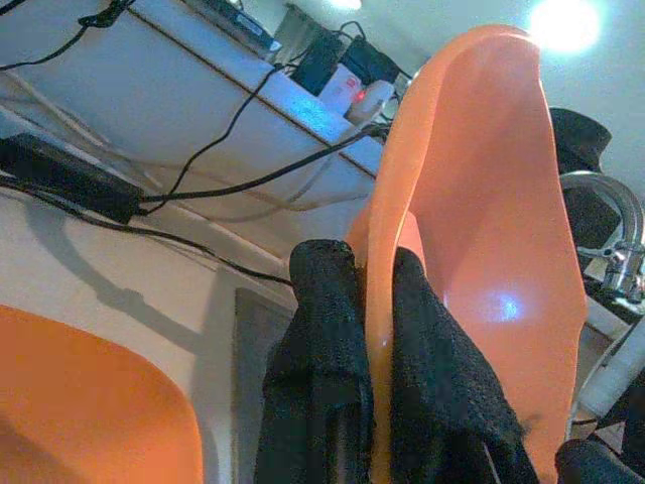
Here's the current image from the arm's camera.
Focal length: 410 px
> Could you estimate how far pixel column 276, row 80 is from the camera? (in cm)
47.8 centimetres or so.
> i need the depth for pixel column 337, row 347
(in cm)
About 6.3 centimetres.
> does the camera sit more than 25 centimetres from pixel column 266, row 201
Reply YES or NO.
YES
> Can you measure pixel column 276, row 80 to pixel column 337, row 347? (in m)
roughly 0.468 metres
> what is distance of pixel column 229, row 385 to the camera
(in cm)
That's 32.1 centimetres.
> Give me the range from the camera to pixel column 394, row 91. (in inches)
21.6 inches from the camera.
